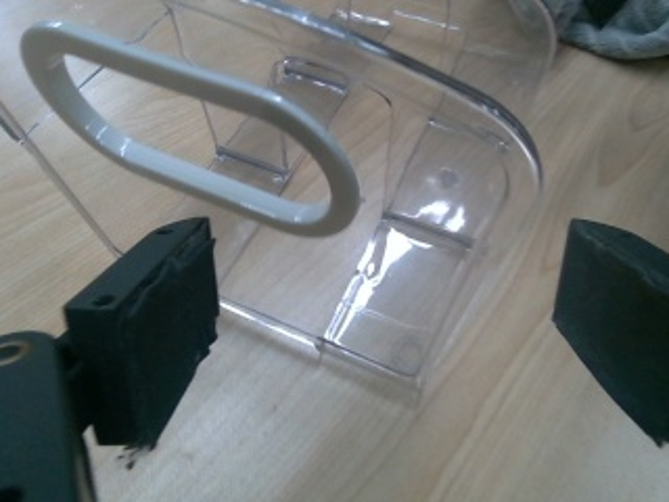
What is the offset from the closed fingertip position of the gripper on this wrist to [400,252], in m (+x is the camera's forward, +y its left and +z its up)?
(0.112, -0.021, -0.005)

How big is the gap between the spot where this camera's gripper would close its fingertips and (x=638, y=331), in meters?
0.06

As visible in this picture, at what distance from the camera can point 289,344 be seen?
0.643 feet

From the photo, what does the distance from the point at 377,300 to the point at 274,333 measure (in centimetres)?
4.8

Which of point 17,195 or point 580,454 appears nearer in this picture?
point 580,454

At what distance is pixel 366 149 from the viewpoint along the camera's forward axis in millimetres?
255

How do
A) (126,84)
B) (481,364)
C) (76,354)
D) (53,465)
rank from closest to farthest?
(53,465), (76,354), (481,364), (126,84)

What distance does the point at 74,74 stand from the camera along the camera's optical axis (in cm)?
28.8

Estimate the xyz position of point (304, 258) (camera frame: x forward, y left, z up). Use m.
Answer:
(0.218, 0.014, -0.003)

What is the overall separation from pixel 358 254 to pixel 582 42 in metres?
0.23

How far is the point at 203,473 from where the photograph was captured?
0.17 m

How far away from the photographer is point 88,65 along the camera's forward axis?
292 millimetres

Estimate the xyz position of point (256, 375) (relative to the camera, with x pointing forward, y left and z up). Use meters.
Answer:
(0.189, 0.032, -0.051)

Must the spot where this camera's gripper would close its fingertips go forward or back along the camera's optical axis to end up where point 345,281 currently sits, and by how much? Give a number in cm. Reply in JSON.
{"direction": "forward", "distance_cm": 10.5}

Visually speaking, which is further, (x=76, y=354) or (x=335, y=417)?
(x=335, y=417)

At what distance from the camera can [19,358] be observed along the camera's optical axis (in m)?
0.07

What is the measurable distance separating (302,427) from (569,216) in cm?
16.9

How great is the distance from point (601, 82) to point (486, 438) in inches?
9.64

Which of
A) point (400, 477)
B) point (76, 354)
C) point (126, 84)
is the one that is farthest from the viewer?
point (126, 84)

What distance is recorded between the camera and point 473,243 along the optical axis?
222 mm

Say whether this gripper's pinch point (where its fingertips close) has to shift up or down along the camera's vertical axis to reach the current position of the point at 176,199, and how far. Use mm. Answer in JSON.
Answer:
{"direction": "up", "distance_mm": 22}

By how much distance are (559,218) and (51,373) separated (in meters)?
0.23

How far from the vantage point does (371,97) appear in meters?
0.28

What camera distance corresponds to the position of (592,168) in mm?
248

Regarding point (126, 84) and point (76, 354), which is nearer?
point (76, 354)

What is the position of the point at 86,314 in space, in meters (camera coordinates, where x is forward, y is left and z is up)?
(0.071, 0.037, -0.010)

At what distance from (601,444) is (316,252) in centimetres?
14.5
